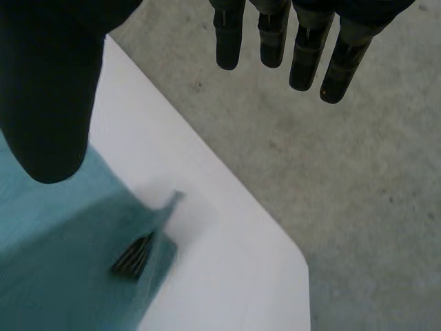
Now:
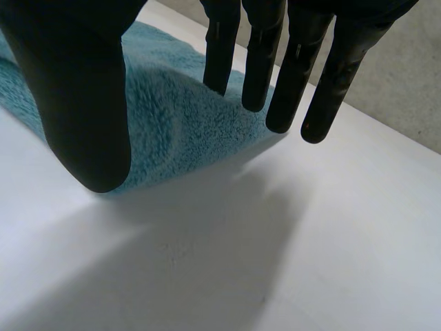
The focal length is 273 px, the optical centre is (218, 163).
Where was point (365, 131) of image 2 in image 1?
[183, 155]
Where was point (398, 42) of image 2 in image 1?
[237, 84]
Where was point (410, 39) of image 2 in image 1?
[246, 85]
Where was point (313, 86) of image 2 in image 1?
[163, 98]
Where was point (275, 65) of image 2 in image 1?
[134, 65]
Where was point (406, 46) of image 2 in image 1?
[242, 90]
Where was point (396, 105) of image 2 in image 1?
[226, 138]
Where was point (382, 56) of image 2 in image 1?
[223, 92]
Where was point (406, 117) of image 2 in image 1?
[231, 151]
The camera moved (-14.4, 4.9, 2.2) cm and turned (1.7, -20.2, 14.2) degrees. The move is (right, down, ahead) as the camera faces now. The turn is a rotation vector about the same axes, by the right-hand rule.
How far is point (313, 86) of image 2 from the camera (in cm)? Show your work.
Same point in image 1: (163, 98)
Lens distortion: small
Corrected for the turn = (163, 98) rotated by (-1.7, 20.2, -14.2) degrees = (246, 111)
Disparity in x = 246 - 313 = -67 px
Pixels from centre = 246 - 218 = 28 px
Depth = (focal length * move right - pixels from centre * move ahead) / disparity = (273 * (-14.4) - 28 * 2.2) / (-67) = (-3931.2 - 61.6) / (-67) = -3992.8 / (-67) = 59.6 cm
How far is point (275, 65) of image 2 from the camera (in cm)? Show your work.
Same point in image 1: (134, 65)
Lens distortion: small
Corrected for the turn = (134, 65) rotated by (-1.7, 20.2, -14.2) degrees = (213, 90)
Disparity in x = 213 - 275 = -62 px
Pixels from centre = 213 - 218 = -5 px
Depth = (focal length * move right - pixels from centre * move ahead) / disparity = (273 * (-14.4) - (-5) * 2.2) / (-62) = (-3931.2 - (-11)) / (-62) = -3920.2 / (-62) = 63.2 cm
